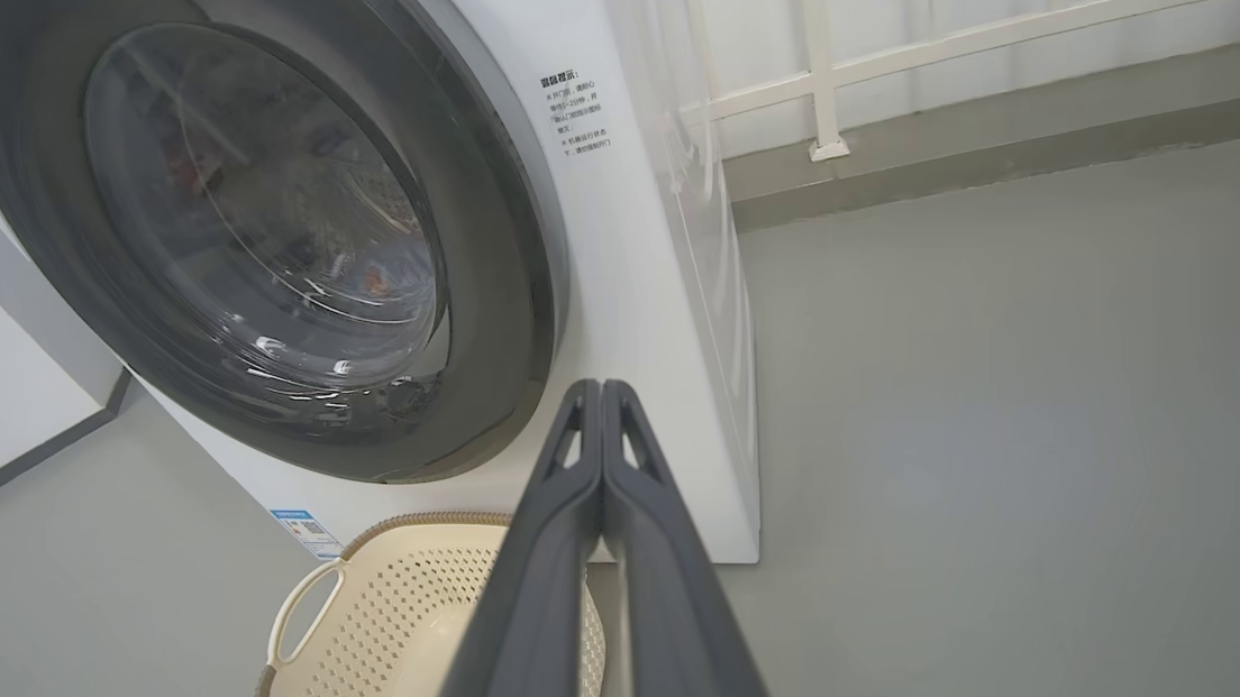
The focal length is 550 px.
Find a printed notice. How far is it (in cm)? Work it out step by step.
Location: (571, 97)
Edges: (564, 71), (586, 152)
Apparent size = sqrt((586 - 564)^2 + (152 - 71)^2) = 84 px
Physical size ≈ 4.5 cm
Distance from the camera = focal length * physical size / apparent size = 550 * 4.5 / 84 = 29.5 cm
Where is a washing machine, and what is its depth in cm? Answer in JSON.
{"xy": [427, 190], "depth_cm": 31.2}
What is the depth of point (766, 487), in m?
0.590
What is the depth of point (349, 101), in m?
0.300
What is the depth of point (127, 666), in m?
0.683
